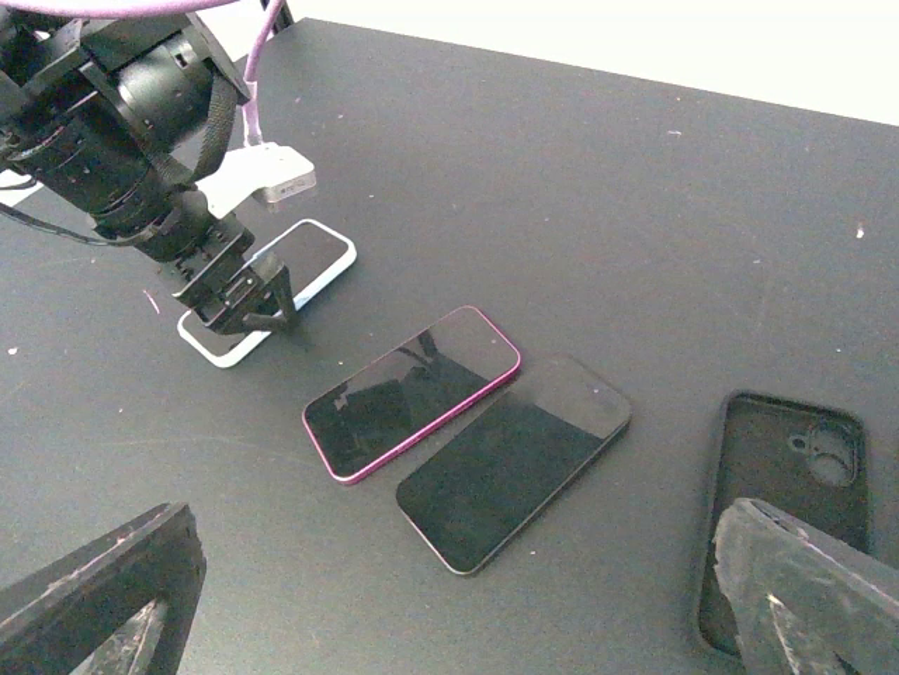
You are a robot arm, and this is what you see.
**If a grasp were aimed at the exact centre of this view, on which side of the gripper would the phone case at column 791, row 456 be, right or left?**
Right.

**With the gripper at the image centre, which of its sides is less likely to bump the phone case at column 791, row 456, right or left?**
Left.

